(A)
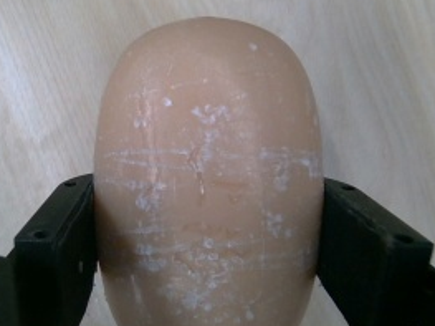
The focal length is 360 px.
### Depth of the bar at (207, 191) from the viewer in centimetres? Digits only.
7.4

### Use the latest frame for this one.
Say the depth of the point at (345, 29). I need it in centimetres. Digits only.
14.5

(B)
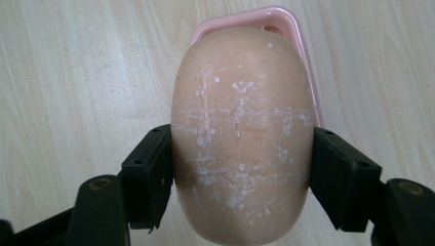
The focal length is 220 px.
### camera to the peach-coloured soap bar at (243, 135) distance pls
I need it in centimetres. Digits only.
7.4

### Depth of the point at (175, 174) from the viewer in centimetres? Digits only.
8.7

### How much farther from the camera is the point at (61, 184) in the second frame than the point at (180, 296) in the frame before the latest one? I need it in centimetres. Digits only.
12.6

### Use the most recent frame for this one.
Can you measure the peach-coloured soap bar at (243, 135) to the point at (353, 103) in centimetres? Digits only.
16.7

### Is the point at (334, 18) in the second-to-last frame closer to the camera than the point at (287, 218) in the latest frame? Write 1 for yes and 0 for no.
0

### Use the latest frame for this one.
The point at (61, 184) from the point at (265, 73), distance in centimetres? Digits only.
21.5

